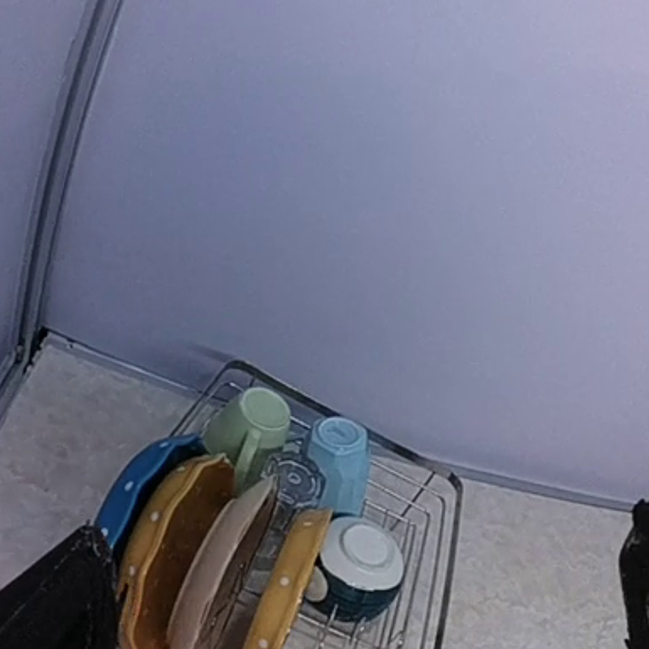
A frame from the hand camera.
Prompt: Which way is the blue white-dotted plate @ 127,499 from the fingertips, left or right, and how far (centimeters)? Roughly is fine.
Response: left: 16

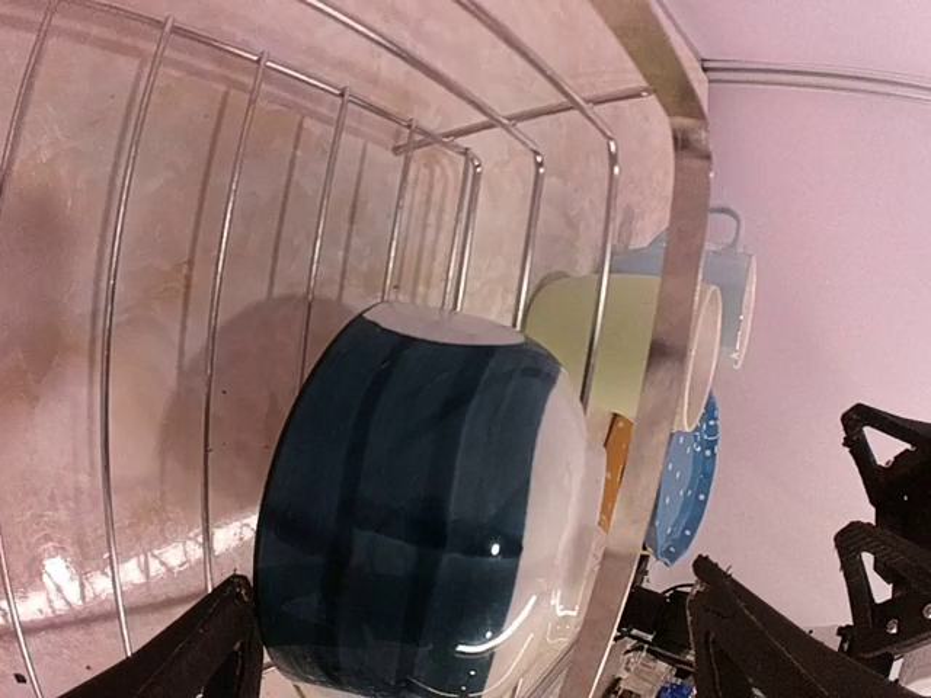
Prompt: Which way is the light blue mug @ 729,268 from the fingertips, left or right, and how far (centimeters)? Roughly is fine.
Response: right: 17

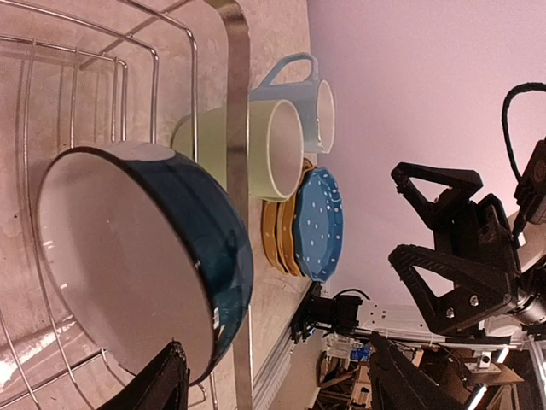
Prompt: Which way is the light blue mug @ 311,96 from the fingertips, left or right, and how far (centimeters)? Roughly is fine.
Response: right: 4

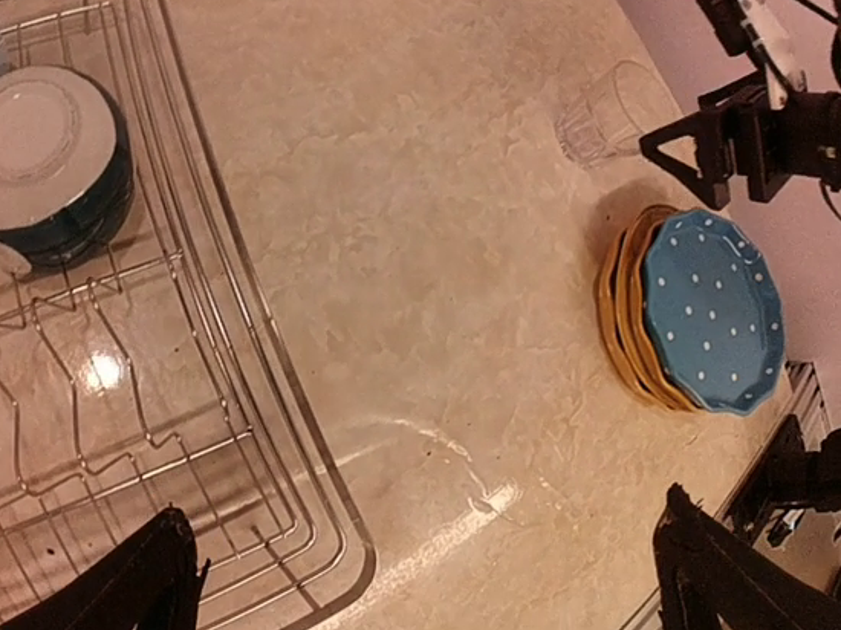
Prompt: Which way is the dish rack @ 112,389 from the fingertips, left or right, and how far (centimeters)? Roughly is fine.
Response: left: 18

